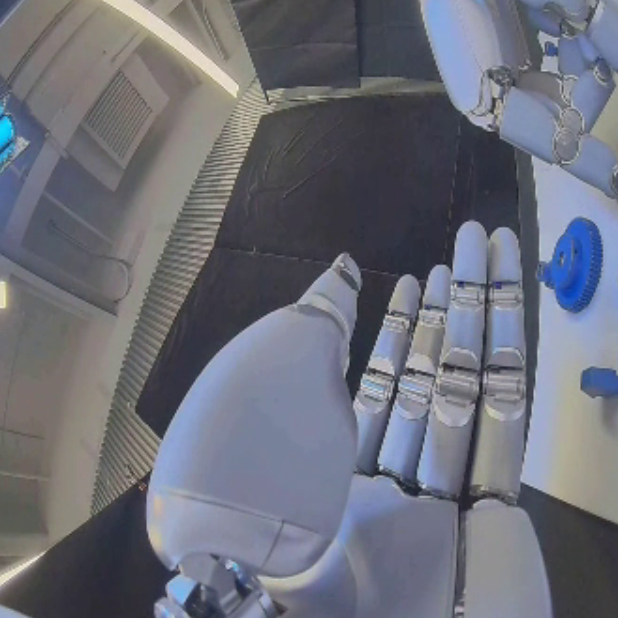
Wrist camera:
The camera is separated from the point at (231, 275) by 108.5 cm.
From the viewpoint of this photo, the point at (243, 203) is 118.7 cm away.
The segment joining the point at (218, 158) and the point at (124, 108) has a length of 97.3 cm.
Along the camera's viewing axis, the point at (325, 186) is 97.2 cm out.
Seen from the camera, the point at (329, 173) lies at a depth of 98.2 cm.
